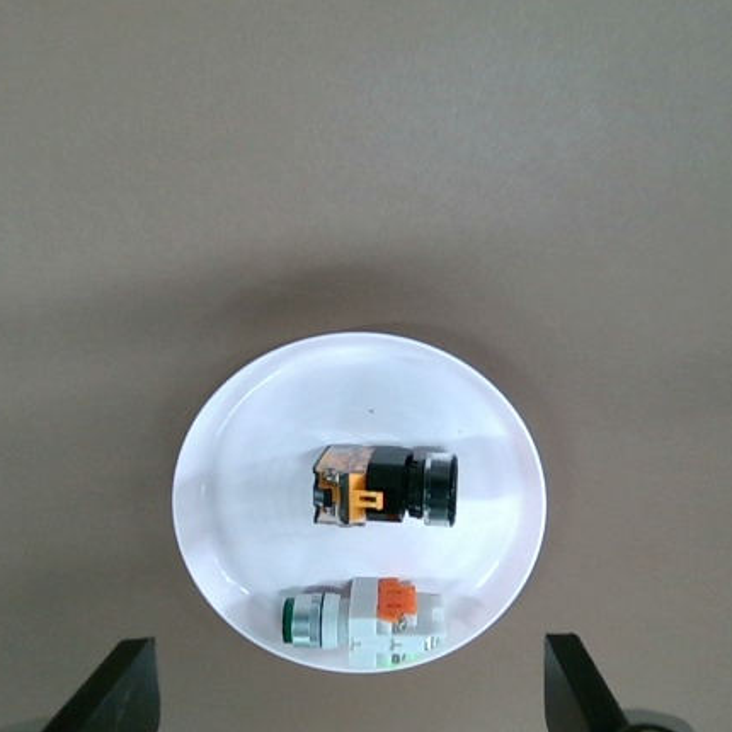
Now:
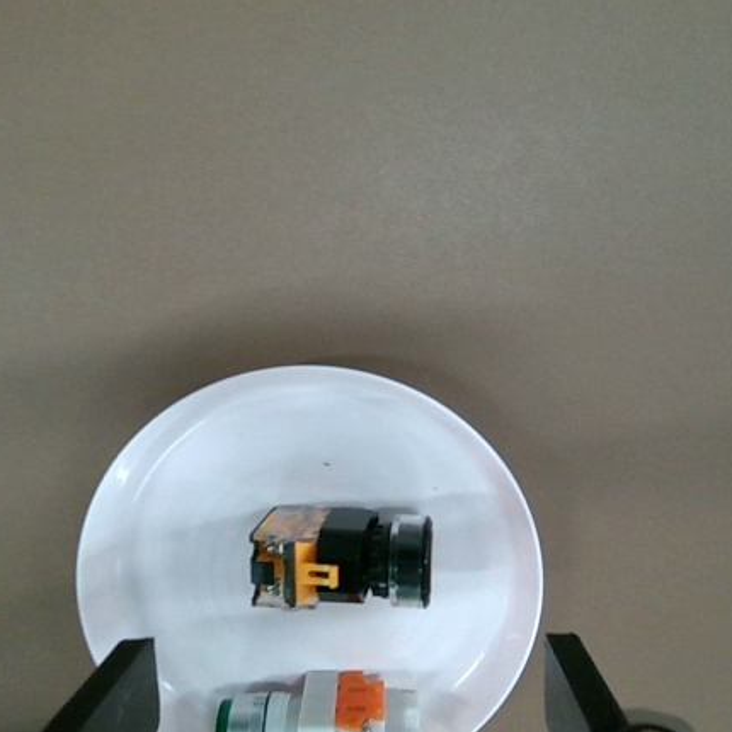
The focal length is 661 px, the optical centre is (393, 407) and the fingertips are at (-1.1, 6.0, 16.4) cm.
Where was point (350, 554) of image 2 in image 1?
[392, 483]
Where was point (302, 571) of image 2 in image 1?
[354, 496]
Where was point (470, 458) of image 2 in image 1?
[489, 408]
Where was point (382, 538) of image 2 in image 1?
[417, 471]
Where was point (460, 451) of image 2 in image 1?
[481, 402]
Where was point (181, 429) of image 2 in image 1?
[252, 383]
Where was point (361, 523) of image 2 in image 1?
[401, 459]
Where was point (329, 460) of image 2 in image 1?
[373, 407]
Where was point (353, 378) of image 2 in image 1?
[391, 342]
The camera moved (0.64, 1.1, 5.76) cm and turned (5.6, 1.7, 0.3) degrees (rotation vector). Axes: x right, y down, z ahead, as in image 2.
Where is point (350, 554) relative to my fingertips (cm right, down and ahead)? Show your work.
Same point in image 1: (392, 483)
Lens distortion: small
Without the rotation = (392, 483) rotated by (-5.6, -1.7, -0.3) degrees = (373, 550)
Parallax in x = 373 − 350 = 23 px
Pixels from centre = 373 − 393 = -20 px
Depth = (focal length × move right − pixels from centre × move ahead) ÷ parallax = (661 × 0.64 − (-20) × 5.76) ÷ 23 = (423.04 − (-115.2)) ÷ 23 = 538.24 ÷ 23 = 23.4 cm
Right of the camera = (x − centre x) × depth ÷ focal length = (350 − 393) × 23.4 ÷ 661 = -1.5 cm
Down from the camera = (y − centre y) × depth ÷ focal length = (554 − 407) × 23.4 ÷ 661 = 5.2 cm
From the fingertips = (right, down, depth) − fingertips = (-1.5, 5.2, 23.4) − (-1.1, 6.0, 16.4) = (-0.4, -0.8, 7.0) cm
Would closing now pinch that exact spot? no
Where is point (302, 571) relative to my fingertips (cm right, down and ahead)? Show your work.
Same point in image 1: (354, 496)
Lens distortion: small
Without the rotation = (354, 496) rotated by (-5.6, -1.7, -0.3) degrees = (334, 563)
Parallax in x = 334 − 302 = 32 px
Pixels from centre = 334 − 393 = -59 px
Depth = (focal length × move right − pixels from centre × move ahead) ÷ parallax = (661 × 0.64 − (-59) × 5.76) ÷ 32 = (423.04 − (-339.84)) ÷ 32 = 762.88 ÷ 32 = 23.8 cm
Right of the camera = (x − centre x) × depth ÷ focal length = (302 − 393) × 23.8 ÷ 661 = -3.3 cm
Down from the camera = (y − centre y) × depth ÷ focal length = (571 − 407) × 23.8 ÷ 661 = 5.9 cm
From the fingertips = (right, down, depth) − fingertips = (-3.3, 5.9, 23.8) − (-1.1, 6.0, 16.4) = (-2.2, -0.1, 7.4) cm
Would closing now pinch that exact spot? no
